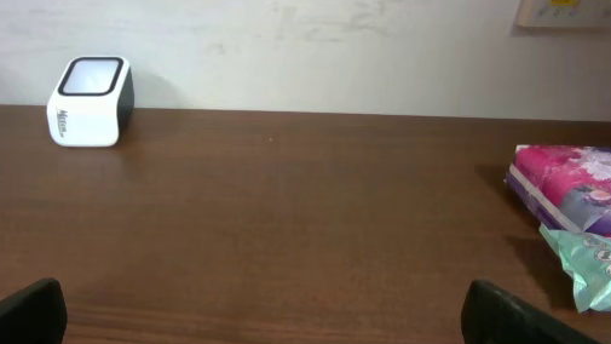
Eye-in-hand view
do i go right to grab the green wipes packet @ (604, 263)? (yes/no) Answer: Yes
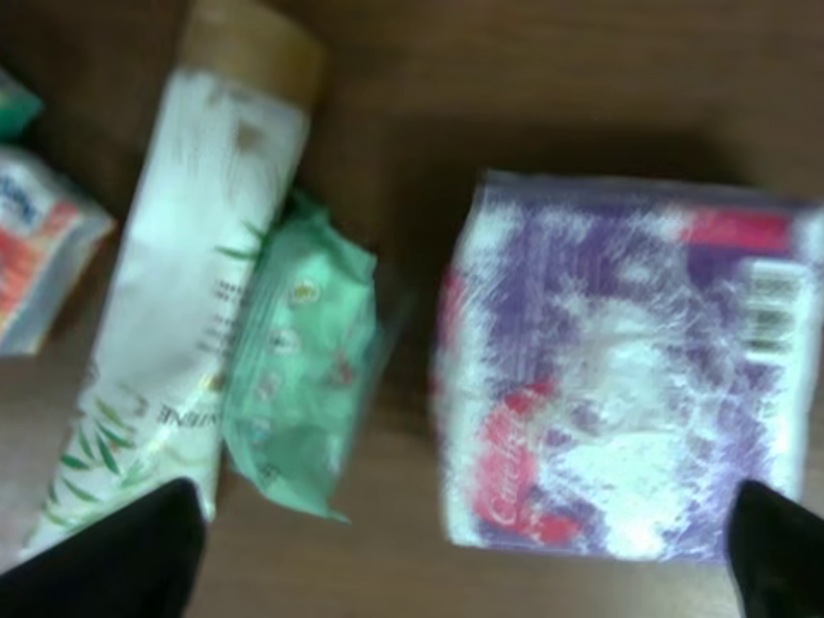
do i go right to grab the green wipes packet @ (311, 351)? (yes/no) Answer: No
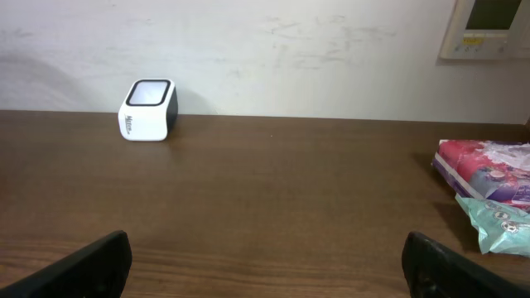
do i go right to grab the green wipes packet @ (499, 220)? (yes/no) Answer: Yes
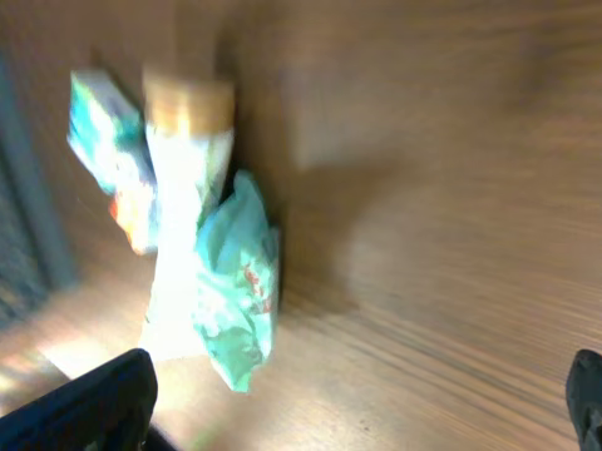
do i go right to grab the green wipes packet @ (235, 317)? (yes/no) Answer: No
